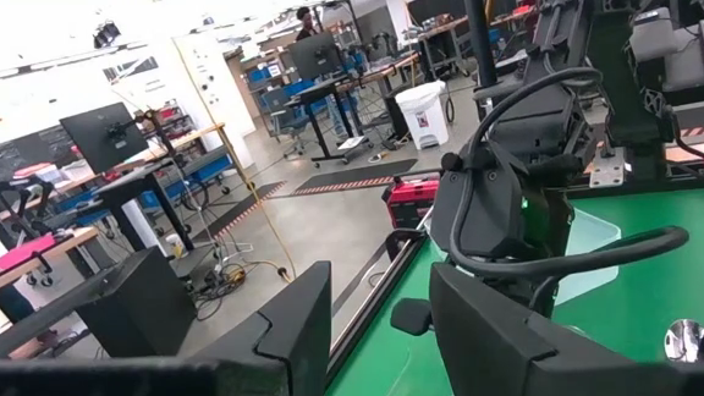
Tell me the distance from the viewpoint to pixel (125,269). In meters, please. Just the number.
2.35
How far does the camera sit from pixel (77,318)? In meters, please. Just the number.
2.90
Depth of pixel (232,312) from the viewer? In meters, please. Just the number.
2.62
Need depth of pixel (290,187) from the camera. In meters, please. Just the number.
4.79
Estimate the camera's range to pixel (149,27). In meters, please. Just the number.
4.90
